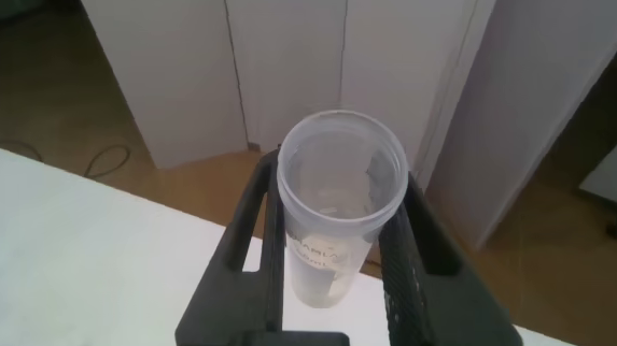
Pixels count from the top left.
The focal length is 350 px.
**For this photo, is the point at (475, 337) or the point at (11, 119) closer to the camera?**
the point at (475, 337)

**For this photo, is the point at (136, 182) or the point at (438, 73) closer to the camera?**
the point at (438, 73)

**For this photo, is the point at (104, 214) or the point at (468, 240) closer to the camera?**
the point at (104, 214)

**Give me the direct distance from the point at (538, 106) to the point at (104, 214). [mm]**
912 millimeters

**At what distance from the camera does the point at (538, 106) appear, in mm?**
829 millimeters

